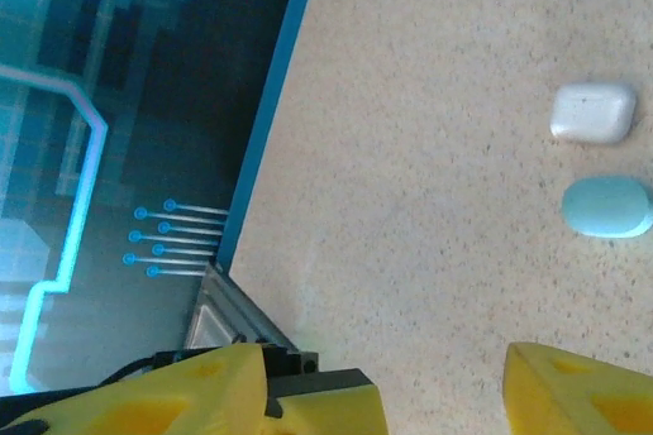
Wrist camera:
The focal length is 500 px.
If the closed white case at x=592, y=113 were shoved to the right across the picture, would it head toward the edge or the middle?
the edge

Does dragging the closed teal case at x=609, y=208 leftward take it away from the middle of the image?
no

